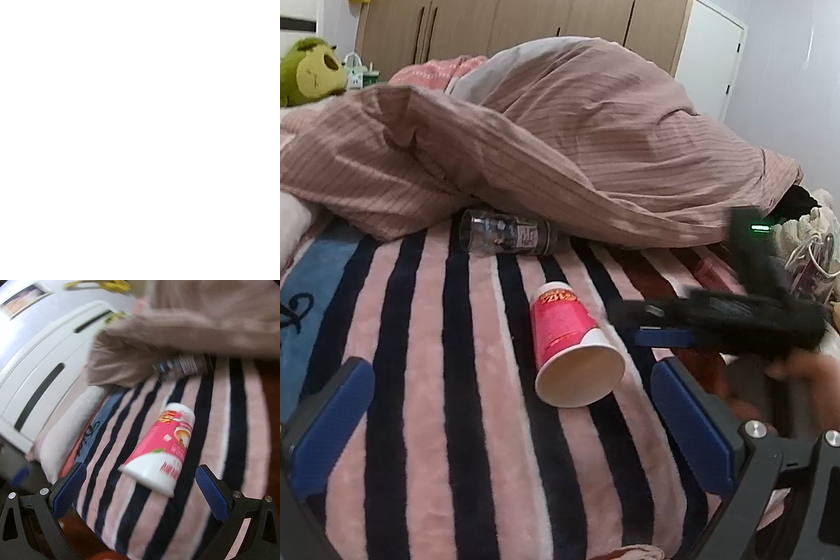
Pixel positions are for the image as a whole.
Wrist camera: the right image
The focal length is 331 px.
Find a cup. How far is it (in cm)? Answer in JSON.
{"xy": [571, 345], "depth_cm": 26.4}
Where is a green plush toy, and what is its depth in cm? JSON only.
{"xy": [310, 72], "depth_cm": 77.6}
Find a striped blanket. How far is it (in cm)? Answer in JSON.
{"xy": [428, 383], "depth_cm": 28.0}
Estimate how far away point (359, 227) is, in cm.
44.7
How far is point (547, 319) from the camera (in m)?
0.315
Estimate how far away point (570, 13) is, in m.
1.631
